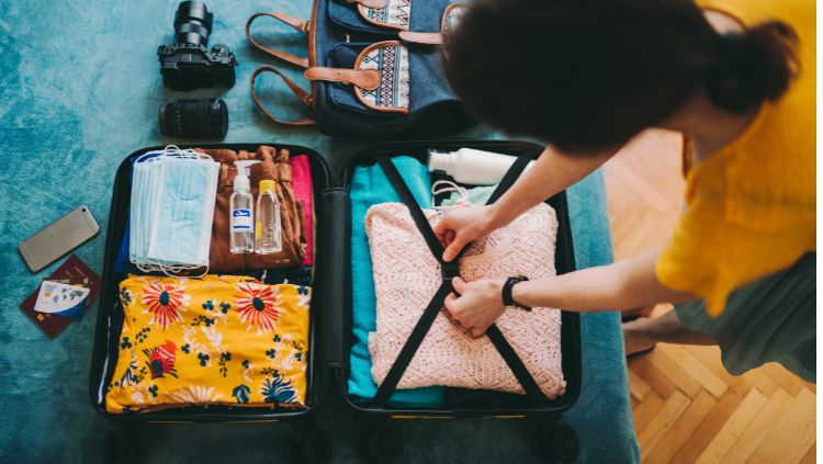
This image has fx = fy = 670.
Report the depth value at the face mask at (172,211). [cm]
101.2 cm
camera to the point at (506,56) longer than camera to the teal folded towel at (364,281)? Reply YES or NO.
NO
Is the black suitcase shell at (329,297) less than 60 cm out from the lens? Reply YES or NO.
NO
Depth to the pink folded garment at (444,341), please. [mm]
965 mm
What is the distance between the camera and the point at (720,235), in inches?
23.8 in
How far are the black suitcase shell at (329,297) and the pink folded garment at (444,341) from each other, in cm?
18.6 cm
